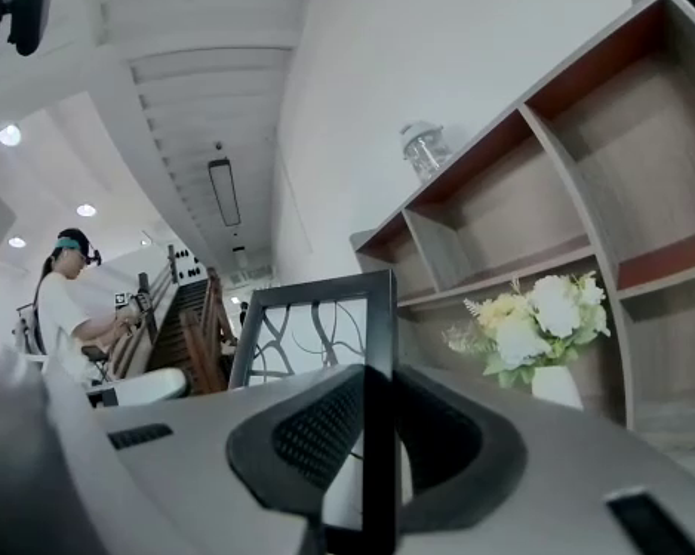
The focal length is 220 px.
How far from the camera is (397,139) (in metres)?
0.587

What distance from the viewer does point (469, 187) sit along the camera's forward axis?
43.5 cm

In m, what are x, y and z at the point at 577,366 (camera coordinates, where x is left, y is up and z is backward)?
(-0.423, -0.182, -0.280)

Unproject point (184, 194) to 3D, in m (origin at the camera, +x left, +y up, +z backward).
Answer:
(1.948, 0.928, -2.293)

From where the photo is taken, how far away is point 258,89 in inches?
55.66

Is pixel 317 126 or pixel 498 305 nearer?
pixel 498 305

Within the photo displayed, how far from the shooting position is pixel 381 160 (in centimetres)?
68.9

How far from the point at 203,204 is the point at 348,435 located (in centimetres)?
329.3

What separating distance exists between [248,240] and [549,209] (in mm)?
4470

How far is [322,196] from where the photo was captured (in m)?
1.257

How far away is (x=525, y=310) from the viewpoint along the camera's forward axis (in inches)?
8.53

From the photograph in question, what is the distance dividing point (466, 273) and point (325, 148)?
965mm

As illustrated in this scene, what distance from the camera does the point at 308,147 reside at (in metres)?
1.260

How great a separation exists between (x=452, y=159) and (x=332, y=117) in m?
0.828

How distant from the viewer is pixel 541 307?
0.193m

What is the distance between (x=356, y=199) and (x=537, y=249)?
0.724 m

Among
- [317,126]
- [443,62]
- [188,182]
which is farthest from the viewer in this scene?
[188,182]

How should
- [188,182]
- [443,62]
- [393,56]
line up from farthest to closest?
1. [188,182]
2. [393,56]
3. [443,62]

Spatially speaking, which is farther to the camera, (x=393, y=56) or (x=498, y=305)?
(x=393, y=56)

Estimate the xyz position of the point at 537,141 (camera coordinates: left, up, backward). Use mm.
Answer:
(-328, 239, -266)

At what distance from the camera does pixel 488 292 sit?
0.390m

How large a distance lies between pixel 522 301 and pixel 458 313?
37.3 cm

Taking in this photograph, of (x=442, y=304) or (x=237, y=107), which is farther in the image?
(x=237, y=107)
